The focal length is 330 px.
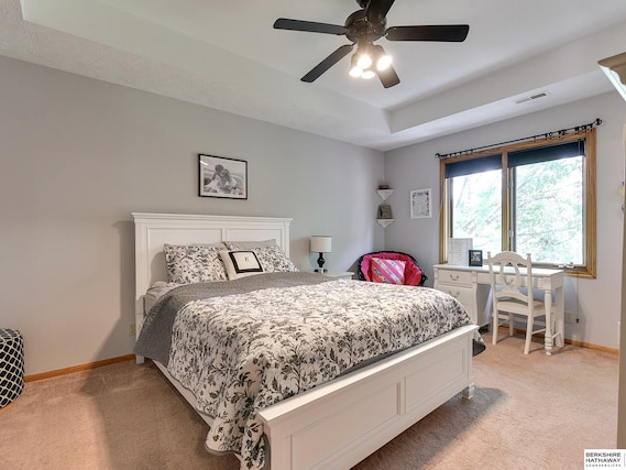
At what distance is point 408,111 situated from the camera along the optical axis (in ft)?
13.2

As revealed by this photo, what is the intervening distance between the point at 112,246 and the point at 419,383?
268cm

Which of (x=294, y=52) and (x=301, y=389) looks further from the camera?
(x=294, y=52)

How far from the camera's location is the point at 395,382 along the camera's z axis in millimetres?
1688

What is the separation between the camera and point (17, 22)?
2025 millimetres

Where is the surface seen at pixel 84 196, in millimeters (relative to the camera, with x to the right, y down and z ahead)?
(-1912, -322, 2719)

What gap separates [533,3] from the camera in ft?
7.39

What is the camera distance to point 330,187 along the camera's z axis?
4.48 m

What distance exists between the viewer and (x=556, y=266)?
3.47 meters

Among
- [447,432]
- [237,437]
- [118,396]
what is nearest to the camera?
[237,437]

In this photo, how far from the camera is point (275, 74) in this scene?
314 cm

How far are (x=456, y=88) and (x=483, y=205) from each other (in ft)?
4.90

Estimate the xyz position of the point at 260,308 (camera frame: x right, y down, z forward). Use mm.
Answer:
(-292, 408, 1806)

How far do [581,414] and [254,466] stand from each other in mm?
2064

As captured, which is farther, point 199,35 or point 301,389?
point 199,35

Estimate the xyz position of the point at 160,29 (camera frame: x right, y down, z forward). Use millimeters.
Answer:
(-1166, -1569, 2484)

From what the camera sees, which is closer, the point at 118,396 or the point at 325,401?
the point at 325,401

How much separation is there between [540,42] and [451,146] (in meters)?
1.68

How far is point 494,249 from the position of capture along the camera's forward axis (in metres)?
4.04

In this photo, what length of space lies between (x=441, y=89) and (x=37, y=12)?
11.4 feet

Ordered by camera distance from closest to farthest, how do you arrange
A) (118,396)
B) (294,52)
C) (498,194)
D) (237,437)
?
(237,437)
(118,396)
(294,52)
(498,194)

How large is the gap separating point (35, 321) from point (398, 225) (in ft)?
14.2

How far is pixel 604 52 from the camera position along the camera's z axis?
101 inches
